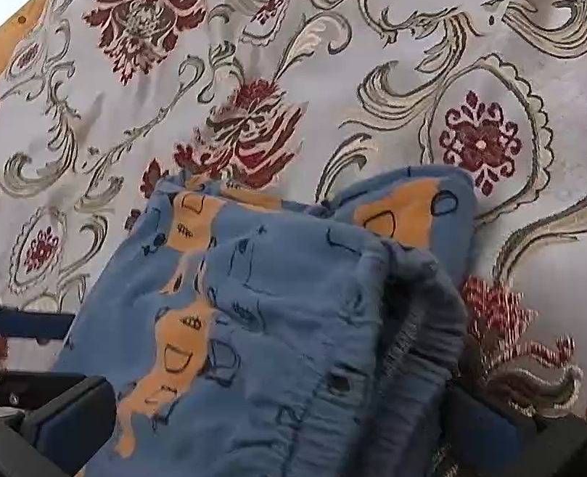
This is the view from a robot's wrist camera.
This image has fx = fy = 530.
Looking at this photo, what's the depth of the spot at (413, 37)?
Looking through the camera, the spot at (413, 37) is about 0.314 metres away.

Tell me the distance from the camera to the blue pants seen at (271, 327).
The z-distance from the camera to the blue pants seen at (271, 327) is 0.166 metres.

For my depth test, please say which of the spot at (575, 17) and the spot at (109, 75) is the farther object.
Of the two, the spot at (575, 17) and the spot at (109, 75), the farther is the spot at (109, 75).

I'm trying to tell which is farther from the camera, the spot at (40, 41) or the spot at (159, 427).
Between the spot at (40, 41) and the spot at (159, 427), the object deeper in the scene is the spot at (40, 41).

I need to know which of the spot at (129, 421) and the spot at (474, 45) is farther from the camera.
Ranking the spot at (129, 421) and the spot at (474, 45) by depth, the farther comes out as the spot at (474, 45).

